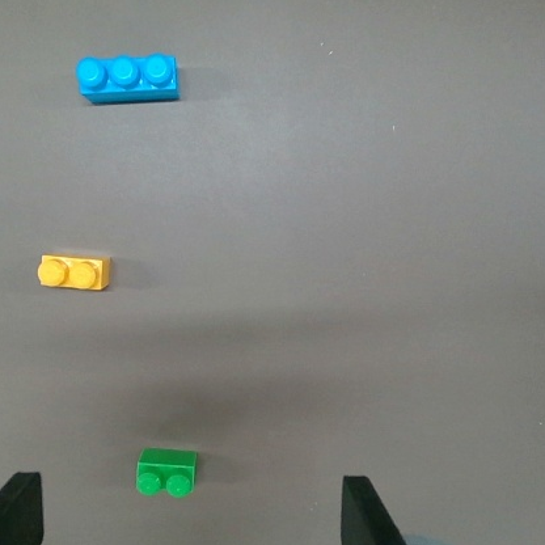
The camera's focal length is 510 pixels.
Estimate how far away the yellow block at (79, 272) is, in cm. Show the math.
Physical span ≈ 7.0 cm
Edges: (38, 270), (109, 274)
Span in the image = √((109 − 38)² + (274 − 270)²) = 71 px
Distance from the camera = focal length × physical span / span in the image = 510 × 7.0 / 71 = 50.3 cm
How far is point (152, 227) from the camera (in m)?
0.548
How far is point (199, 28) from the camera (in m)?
0.519
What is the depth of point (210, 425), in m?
0.582
